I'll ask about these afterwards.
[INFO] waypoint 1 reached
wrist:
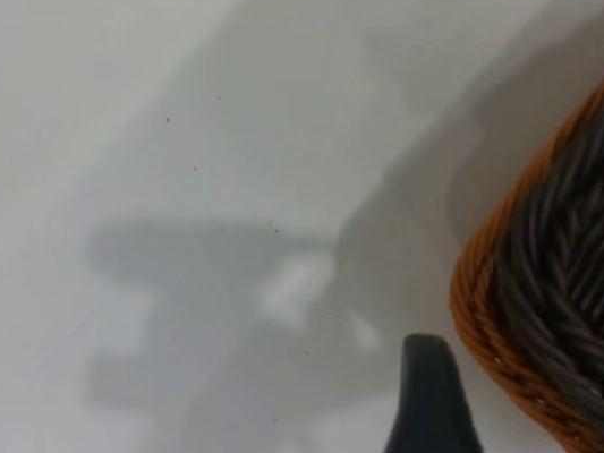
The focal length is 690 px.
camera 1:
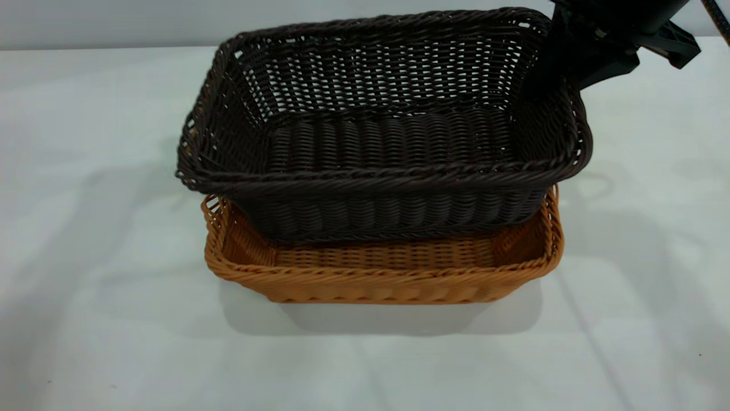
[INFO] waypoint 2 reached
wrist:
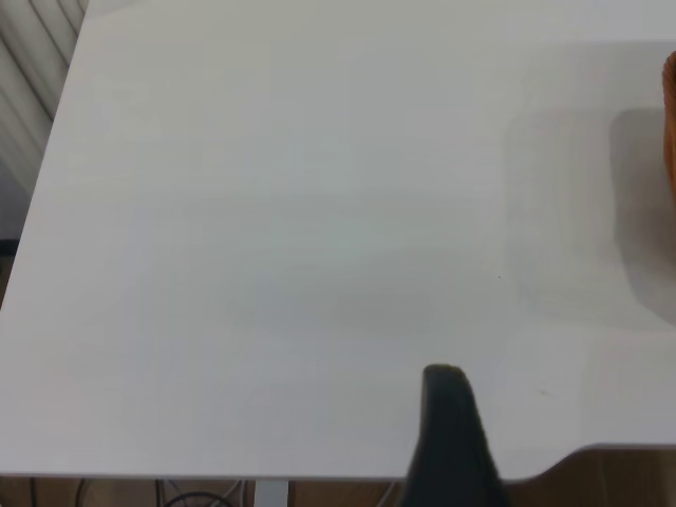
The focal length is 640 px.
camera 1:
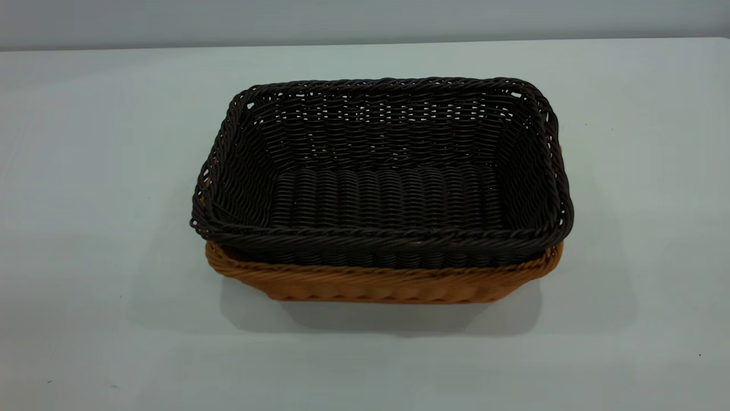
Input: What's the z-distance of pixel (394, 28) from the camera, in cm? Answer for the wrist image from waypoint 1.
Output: 38.3 centimeters.
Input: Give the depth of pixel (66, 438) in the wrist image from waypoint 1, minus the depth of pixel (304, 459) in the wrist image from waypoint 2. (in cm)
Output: -11.0 centimeters.
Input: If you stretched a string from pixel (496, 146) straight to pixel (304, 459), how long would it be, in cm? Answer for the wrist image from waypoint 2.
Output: 31.7 centimeters.
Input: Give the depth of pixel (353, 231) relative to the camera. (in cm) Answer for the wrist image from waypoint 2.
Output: 54.7 centimeters.
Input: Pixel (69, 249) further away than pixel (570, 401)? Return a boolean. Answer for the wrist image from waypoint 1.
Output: True
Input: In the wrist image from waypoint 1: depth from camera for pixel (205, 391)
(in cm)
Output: 36.4 centimeters.
